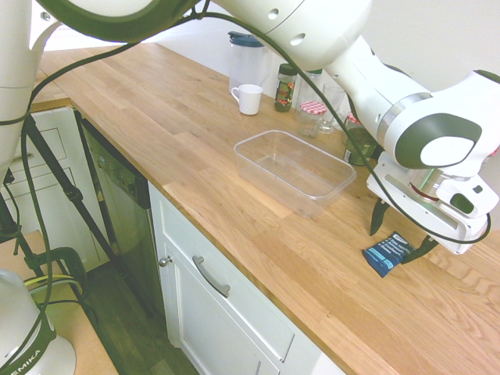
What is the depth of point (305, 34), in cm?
25.7
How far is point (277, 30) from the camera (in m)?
0.27
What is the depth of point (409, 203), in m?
0.53
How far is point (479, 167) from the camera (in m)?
0.44
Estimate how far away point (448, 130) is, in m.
0.36
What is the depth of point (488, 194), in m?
0.45
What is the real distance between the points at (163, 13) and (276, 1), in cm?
10.4
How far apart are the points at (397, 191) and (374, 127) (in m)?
0.17
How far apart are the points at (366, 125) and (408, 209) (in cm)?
18.4
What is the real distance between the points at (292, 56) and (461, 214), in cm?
36.3
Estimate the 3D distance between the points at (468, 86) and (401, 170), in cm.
17.6
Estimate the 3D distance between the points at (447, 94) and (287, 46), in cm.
24.0
